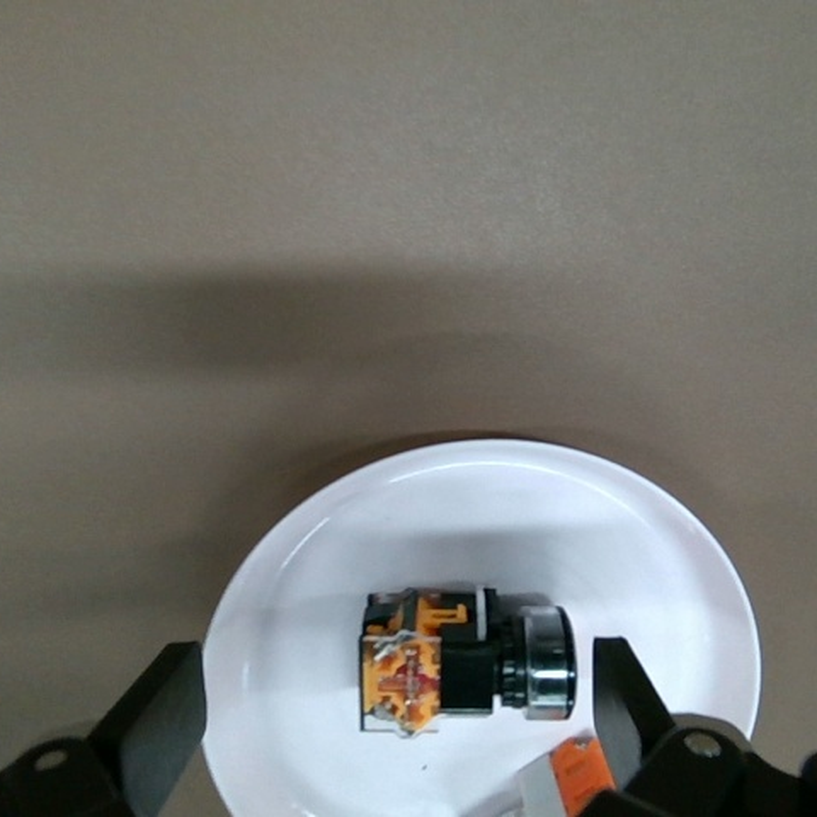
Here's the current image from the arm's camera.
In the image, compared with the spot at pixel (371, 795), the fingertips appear higher.
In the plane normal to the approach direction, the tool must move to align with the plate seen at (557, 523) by 2 in to the right and 1 in up.
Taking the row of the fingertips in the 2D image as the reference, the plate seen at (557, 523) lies above it.
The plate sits 8 in from the camera.
